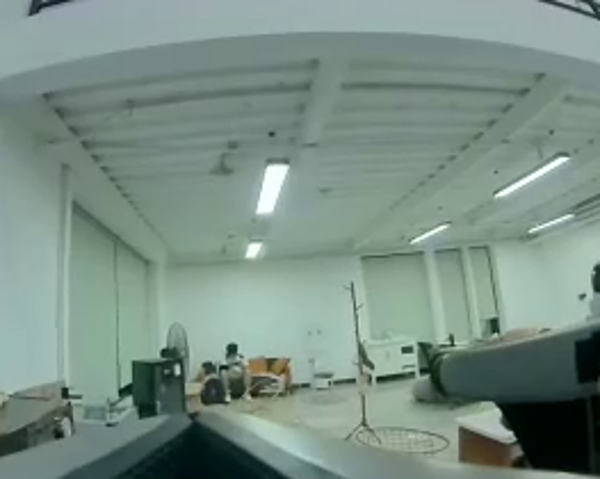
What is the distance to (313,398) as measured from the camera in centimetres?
530.3

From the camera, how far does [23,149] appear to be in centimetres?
155.2

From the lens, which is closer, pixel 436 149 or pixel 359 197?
pixel 436 149

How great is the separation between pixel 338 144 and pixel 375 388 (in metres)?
4.435

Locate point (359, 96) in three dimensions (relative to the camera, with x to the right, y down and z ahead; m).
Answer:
(0.446, -0.989, 2.444)

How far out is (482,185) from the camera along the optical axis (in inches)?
192.37

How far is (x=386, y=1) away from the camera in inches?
63.45

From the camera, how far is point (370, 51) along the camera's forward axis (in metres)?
1.667

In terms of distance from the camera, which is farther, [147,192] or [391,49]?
[147,192]

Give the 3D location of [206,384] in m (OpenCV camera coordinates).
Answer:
(-1.450, 2.435, 5.336)

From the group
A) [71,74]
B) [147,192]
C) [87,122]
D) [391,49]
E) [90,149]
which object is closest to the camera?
[71,74]

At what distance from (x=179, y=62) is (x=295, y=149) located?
1.600m

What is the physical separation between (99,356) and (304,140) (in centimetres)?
277.2

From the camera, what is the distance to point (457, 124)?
3098 millimetres

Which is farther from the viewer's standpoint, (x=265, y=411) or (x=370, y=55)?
(x=265, y=411)

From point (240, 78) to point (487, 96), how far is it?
198.7cm

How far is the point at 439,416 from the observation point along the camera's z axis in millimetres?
3790

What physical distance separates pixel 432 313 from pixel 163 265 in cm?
546.0

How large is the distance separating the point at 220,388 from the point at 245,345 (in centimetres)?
90.1

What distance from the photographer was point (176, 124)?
227.9cm

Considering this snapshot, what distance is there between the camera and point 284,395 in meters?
5.512

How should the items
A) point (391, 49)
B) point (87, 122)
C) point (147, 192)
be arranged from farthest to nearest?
point (147, 192) → point (87, 122) → point (391, 49)

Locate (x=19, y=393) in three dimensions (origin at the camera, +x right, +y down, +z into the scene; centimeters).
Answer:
(-141.7, 83.8, 130.4)
